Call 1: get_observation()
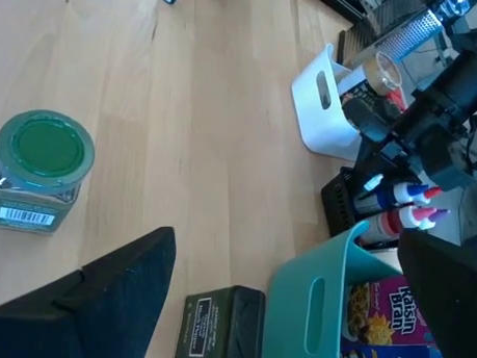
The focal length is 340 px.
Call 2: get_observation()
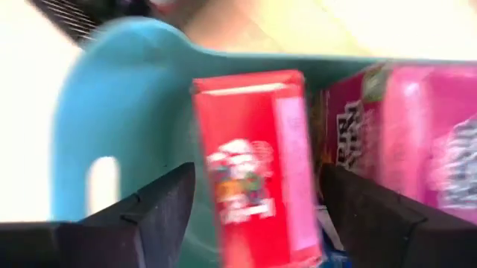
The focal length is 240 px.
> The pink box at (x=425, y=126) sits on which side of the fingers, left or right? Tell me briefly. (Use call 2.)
Right!
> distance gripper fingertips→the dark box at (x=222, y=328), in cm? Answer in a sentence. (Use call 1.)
I estimate 15.9 cm.
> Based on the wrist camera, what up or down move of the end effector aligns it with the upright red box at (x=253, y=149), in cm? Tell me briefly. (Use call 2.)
Approximately 2.0 cm up.
